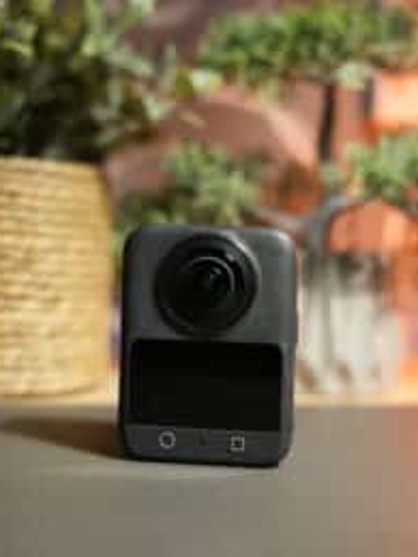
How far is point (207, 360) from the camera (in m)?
0.28
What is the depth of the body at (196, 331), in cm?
29.4
